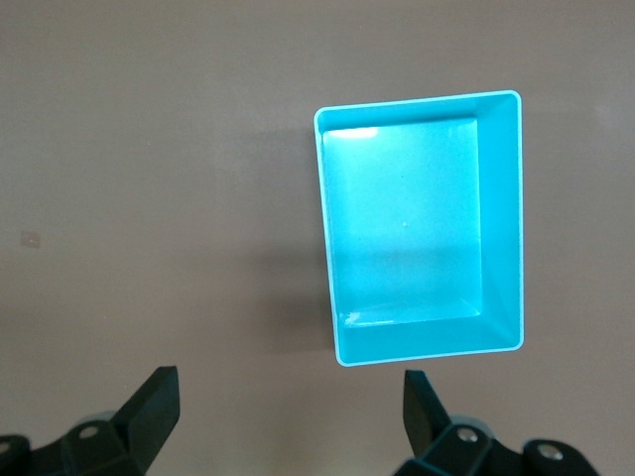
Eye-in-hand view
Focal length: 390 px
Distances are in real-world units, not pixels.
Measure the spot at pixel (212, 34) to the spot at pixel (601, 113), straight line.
around 555mm

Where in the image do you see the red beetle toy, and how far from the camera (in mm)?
not visible

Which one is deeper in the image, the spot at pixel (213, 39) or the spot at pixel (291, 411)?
the spot at pixel (291, 411)

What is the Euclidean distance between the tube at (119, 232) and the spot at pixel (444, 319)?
not in frame

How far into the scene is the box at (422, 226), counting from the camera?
around 562mm

